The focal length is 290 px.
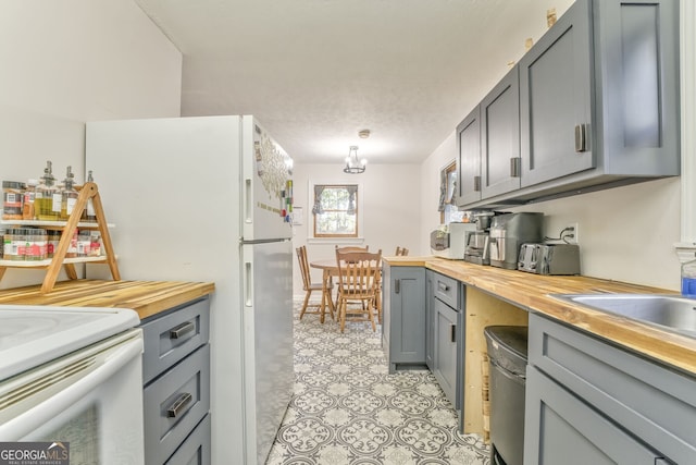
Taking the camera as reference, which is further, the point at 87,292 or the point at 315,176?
the point at 315,176

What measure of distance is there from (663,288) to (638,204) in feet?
1.14

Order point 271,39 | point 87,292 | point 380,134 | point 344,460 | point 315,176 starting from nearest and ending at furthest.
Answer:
point 87,292
point 344,460
point 271,39
point 380,134
point 315,176

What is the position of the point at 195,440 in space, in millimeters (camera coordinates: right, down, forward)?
(-589, 801, 1136)

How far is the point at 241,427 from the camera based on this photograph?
1.28 metres

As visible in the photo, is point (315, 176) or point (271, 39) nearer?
point (271, 39)

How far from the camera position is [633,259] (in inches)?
49.4

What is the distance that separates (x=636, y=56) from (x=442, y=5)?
40.3 inches

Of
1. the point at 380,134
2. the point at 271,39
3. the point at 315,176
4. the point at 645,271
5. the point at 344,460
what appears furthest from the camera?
the point at 315,176

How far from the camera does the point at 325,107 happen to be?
2889 millimetres

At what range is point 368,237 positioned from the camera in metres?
5.09

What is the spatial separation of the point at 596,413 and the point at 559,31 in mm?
1399

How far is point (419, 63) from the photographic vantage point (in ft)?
7.23

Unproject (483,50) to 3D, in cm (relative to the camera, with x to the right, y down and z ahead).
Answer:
(94, -126, 204)

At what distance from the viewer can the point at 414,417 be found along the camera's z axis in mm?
1803

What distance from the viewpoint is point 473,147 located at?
217 centimetres

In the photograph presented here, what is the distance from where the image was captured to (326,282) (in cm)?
373

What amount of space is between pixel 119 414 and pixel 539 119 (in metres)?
1.85

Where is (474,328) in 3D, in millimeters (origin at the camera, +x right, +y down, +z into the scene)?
(706, 534, 1643)

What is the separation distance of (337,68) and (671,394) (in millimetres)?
2402

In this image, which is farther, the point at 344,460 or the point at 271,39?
the point at 271,39

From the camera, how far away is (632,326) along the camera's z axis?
2.11ft

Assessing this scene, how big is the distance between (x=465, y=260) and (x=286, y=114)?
2.26 meters
